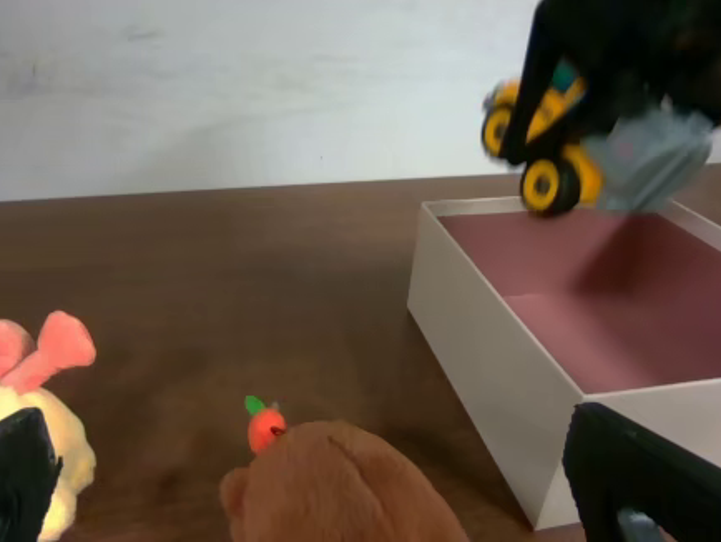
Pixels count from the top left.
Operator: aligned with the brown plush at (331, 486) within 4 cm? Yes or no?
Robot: No.
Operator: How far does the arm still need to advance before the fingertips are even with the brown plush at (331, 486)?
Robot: Approximately 6.1 cm.
